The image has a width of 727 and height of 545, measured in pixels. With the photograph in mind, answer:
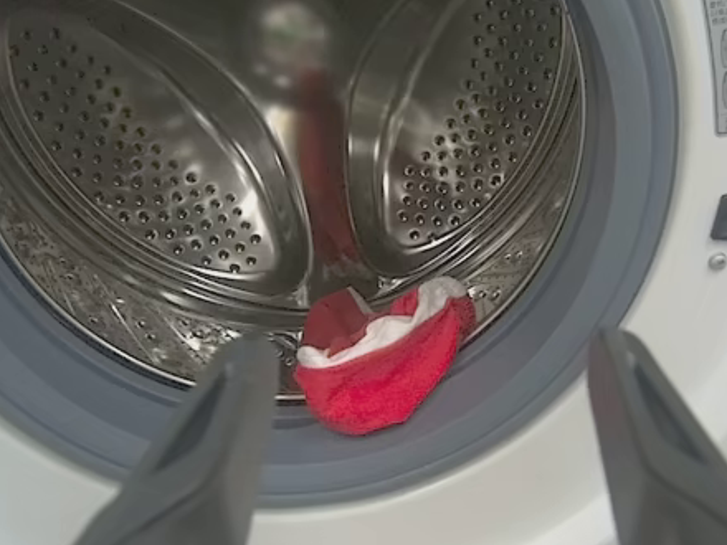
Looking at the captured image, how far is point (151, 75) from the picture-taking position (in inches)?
25.65

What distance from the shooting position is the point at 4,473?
0.39m

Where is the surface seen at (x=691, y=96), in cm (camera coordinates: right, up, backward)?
(13.8, 7.4, -32.4)

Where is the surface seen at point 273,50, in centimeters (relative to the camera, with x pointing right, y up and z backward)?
(-7.2, 18.0, -65.0)

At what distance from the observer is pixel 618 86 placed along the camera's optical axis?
1.046 feet

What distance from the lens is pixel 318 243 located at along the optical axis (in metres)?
0.73

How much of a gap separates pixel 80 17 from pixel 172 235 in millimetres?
192

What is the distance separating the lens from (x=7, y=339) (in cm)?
36.2

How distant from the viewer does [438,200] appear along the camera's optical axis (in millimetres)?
695

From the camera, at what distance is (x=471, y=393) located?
402mm

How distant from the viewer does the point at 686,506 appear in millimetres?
73

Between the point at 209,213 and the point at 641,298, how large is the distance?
1.426ft

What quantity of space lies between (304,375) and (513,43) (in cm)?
34.7

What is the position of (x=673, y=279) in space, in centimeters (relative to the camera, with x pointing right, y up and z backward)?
(14.4, -0.4, -36.6)

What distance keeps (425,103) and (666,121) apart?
35.2 cm

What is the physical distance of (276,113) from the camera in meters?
0.68

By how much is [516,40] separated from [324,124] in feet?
0.57
